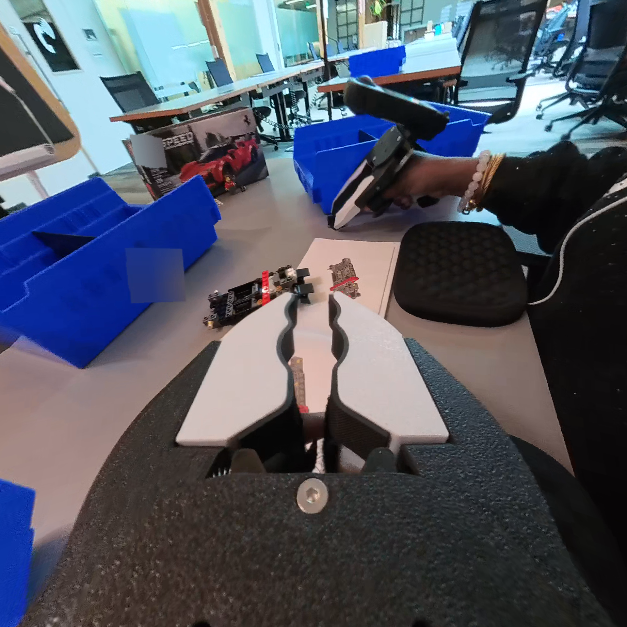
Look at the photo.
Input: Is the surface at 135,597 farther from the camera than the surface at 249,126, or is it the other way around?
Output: the surface at 249,126
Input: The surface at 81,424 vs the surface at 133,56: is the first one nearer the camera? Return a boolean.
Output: true
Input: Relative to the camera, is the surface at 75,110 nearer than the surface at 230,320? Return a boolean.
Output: false
